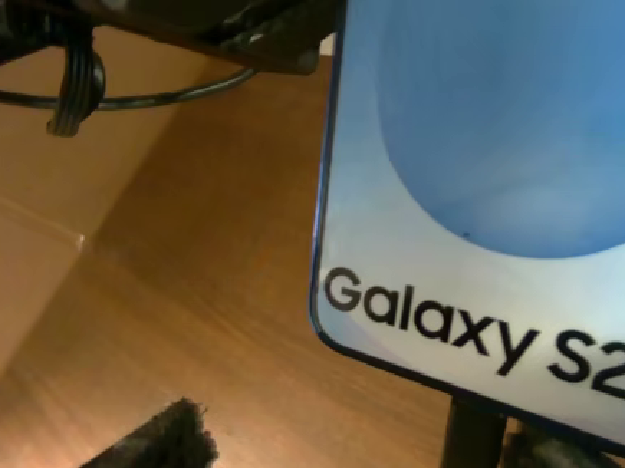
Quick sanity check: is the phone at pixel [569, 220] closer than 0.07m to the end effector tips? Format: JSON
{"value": true}
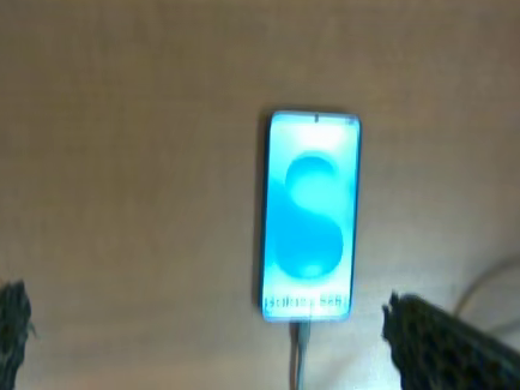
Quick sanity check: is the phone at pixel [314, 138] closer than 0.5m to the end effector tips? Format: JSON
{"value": true}
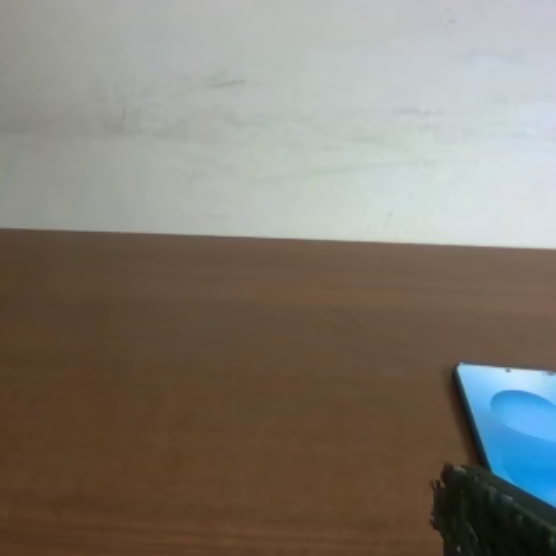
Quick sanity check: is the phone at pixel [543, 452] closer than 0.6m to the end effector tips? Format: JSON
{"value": true}
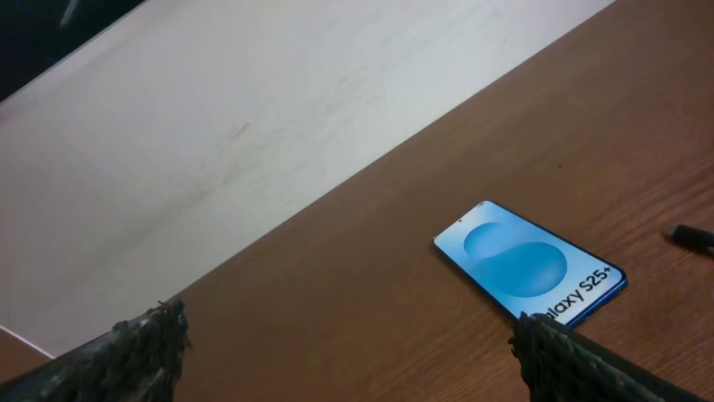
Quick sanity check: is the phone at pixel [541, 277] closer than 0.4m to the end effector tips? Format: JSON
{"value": true}
